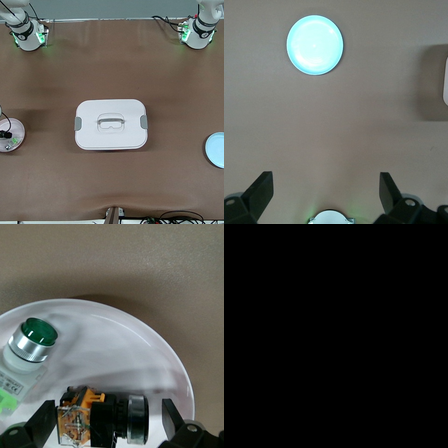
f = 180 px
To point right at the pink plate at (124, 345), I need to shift 1 cm to the right and 6 cm up.
